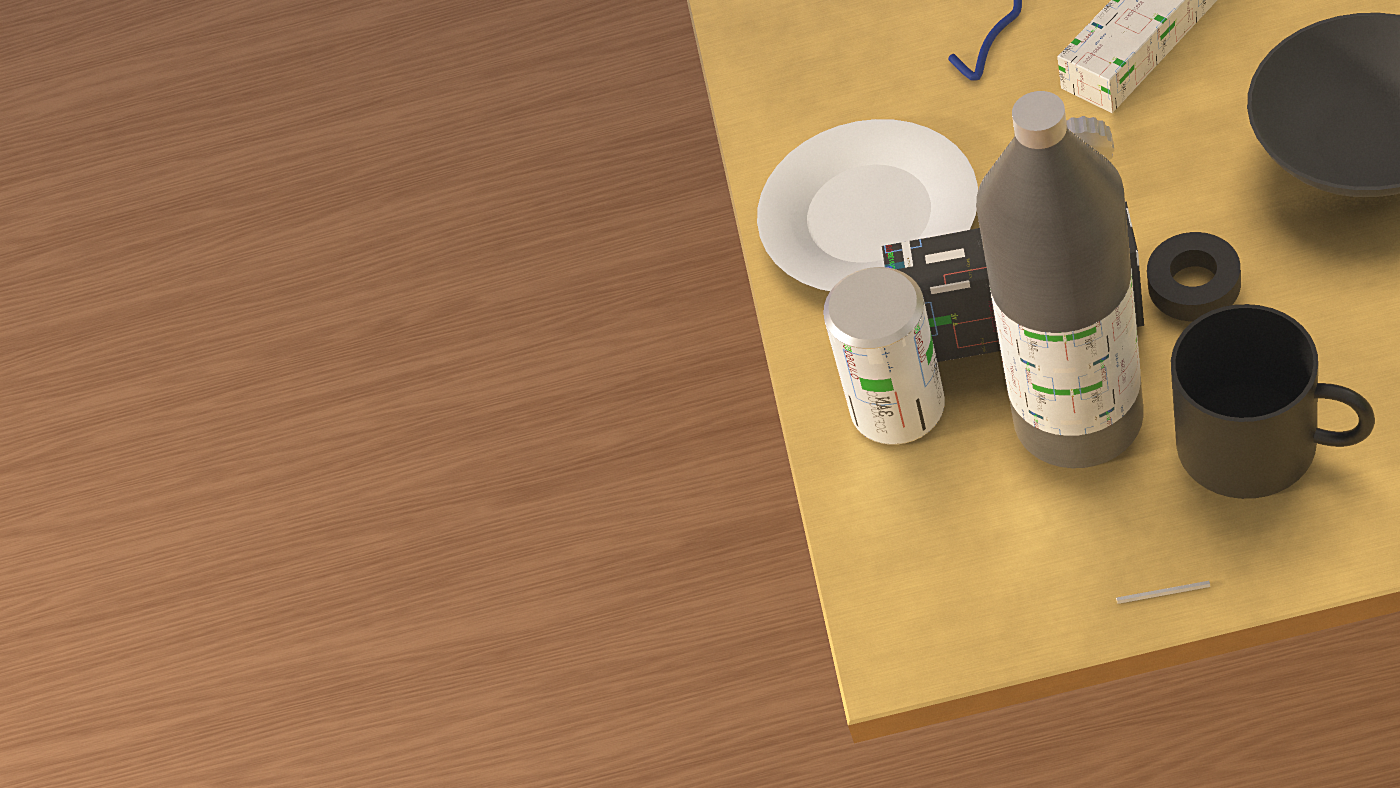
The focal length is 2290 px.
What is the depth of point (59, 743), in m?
2.599
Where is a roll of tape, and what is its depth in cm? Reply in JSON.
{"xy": [1192, 255], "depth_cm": 159.6}
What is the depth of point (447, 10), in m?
3.153
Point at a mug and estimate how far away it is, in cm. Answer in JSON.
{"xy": [1249, 383], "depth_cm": 153.5}
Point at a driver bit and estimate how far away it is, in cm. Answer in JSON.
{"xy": [1163, 592], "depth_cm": 146.1}
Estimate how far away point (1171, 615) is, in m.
1.455
